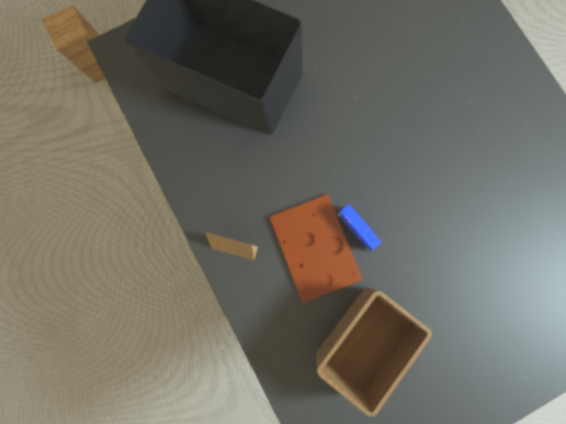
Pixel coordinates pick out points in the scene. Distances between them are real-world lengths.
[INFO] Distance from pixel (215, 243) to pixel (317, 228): 0.207 meters
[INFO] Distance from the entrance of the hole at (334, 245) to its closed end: 0.006 meters
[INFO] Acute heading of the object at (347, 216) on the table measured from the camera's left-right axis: 51 deg
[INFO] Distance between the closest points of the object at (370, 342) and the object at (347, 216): 0.075 meters
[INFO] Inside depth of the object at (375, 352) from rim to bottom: 0.098 meters
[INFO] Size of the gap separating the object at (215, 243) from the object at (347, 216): 0.180 meters
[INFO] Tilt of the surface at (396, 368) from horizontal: 89 deg
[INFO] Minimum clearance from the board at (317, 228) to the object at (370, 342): 0.019 meters
